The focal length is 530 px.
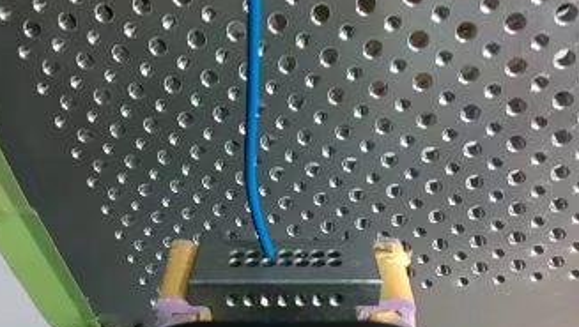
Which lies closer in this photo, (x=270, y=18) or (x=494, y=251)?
(x=270, y=18)

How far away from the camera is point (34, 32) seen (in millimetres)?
265

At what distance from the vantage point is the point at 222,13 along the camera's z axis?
0.246 m

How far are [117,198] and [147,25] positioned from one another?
0.111 meters

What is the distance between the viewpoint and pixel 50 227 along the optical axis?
1.093ft

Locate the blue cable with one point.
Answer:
[254, 89]

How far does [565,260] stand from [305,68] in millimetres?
180

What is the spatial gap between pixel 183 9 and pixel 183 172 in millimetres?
92

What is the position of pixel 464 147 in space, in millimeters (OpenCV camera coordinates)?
(88, -8, 270)

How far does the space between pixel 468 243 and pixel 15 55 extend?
26.0 centimetres

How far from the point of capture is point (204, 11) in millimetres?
247

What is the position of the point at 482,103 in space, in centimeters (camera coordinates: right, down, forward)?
(9.1, -2.8, 25.4)

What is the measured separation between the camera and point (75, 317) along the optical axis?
1.232 ft

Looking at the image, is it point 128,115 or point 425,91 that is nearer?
point 425,91

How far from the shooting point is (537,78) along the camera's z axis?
0.250 metres

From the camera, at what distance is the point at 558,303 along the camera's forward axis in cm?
31.3

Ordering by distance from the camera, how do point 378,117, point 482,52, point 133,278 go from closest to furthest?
1. point 482,52
2. point 378,117
3. point 133,278

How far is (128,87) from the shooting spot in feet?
0.895
